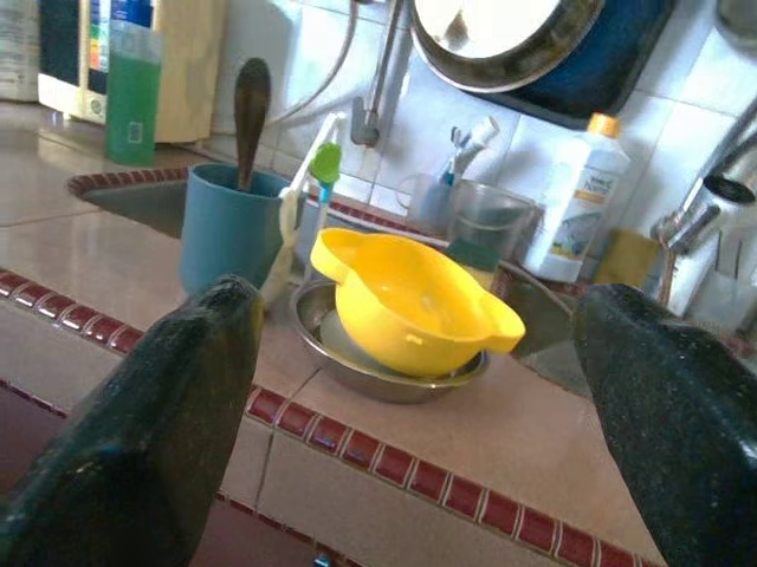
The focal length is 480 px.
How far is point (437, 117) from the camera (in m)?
0.755
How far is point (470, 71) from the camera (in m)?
0.669
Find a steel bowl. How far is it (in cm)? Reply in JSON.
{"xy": [490, 62], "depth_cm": 64.4}
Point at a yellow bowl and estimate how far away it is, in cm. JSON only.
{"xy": [429, 337], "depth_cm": 26.7}
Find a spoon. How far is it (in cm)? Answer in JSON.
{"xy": [253, 79], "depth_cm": 24.7}
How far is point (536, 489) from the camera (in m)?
0.263
